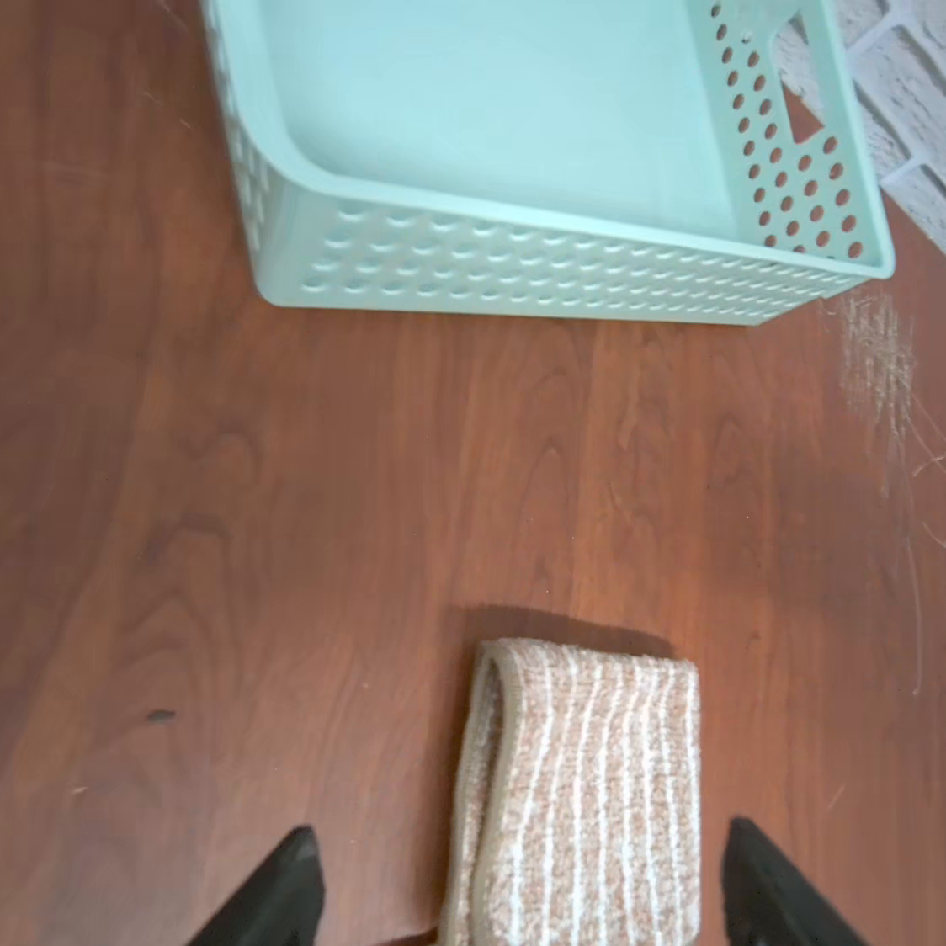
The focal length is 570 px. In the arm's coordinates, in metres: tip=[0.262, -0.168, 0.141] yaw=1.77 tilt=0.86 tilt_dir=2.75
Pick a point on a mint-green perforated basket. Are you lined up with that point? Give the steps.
Mint-green perforated basket: pixel (518, 271)
Where the gripper would land, going straight down: (332, 735)
Error right in the picture ≈ 0.043 m
Error up in the picture ≈ 0.158 m
Picture right, in the arm's axes = (cos(yaw), sin(yaw)) = (cos(1.77), sin(1.77)) = (-0.198, 0.980)
Picture up, in the arm's axes = (-sin(yaw), cos(yaw)) = (-0.980, -0.198)
Move = error right × picture right + error up × picture up = 0.043 × (-0.198, 0.980) + 0.158 × (-0.980, -0.198) = (-0.163, 0.011) m
Goal = tip + move = (0.262, -0.168) + (-0.163, 0.011) = (0.099, -0.157) m
Distance to move = √((-0.163)² + 0.011²) = 0.163 m
Lined up (within 0.02 m)? 0.163 ≥ 0.02, so no
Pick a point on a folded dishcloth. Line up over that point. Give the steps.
Folded dishcloth: pixel (585, 821)
Where the gripper would land, going straight down: (332, 735)
Error right in the picture ≈ 0.100 m
Error up in the picture ≈ -0.036 m
Picture right, in the arm's axes = (cos(yaw), sin(yaw)) = (cos(1.77), sin(1.77)) = (-0.198, 0.980)
Picture up, in the arm's axes = (-sin(yaw), cos(yaw)) = (-0.980, -0.198)
Move = error right × picture right + error up × picture up = 0.100 × (-0.198, 0.980) + (-0.036) × (-0.980, -0.198) = (0.015, 0.105) m
Goal = tip + move = (0.262, -0.168) + (0.015, 0.105) = (0.277, -0.063) m
Distance to move = √(0.015² + 0.105²) = 0.106 m
Lined up before the move (within 0.02 m)? 0.106 ≥ 0.02, so no
